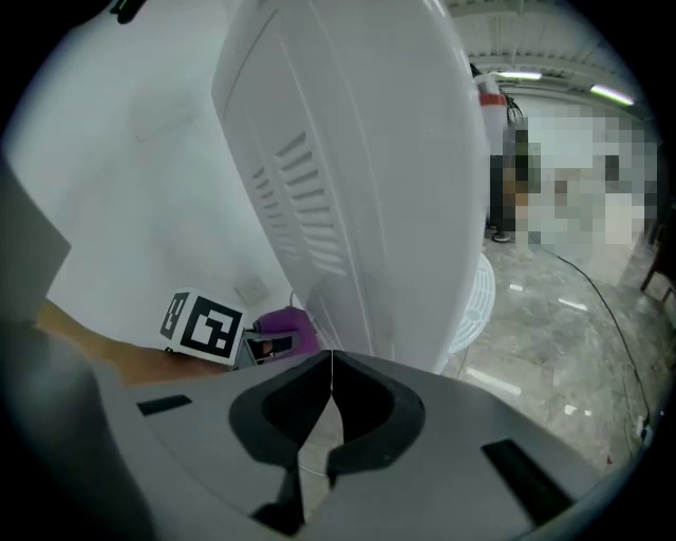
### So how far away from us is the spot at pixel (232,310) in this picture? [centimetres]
15.9cm

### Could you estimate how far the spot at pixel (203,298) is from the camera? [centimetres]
13.7cm

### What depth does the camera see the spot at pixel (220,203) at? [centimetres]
36.7cm

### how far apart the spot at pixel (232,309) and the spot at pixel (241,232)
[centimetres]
35.7cm

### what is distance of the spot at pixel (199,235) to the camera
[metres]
0.347m

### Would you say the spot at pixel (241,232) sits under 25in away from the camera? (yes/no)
yes

